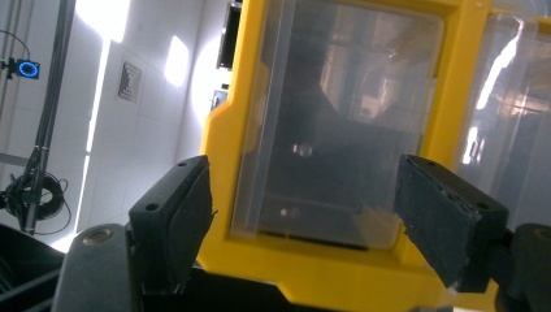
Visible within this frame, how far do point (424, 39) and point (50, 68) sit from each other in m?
1.701

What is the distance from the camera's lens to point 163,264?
6.4cm

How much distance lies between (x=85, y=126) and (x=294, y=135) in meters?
2.676

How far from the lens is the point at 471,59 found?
0.123 metres

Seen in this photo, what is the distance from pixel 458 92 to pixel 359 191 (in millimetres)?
62

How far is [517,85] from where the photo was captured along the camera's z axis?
0.125 m

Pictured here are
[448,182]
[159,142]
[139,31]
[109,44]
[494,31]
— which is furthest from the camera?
[159,142]

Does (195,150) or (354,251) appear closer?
(354,251)

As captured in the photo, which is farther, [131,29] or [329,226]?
[131,29]

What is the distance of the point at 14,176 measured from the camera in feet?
4.520

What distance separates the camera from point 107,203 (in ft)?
8.751

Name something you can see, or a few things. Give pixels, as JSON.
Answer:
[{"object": "clear drawer", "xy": [332, 130]}]

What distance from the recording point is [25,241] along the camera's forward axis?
1.138 meters

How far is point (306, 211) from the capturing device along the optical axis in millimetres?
135

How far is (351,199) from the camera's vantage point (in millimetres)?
135

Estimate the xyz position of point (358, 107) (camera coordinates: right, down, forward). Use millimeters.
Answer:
(39, -23, 132)

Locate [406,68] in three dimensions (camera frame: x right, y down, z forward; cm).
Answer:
(6.1, -4.1, 13.1)

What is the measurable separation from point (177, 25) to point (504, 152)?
157.86 inches
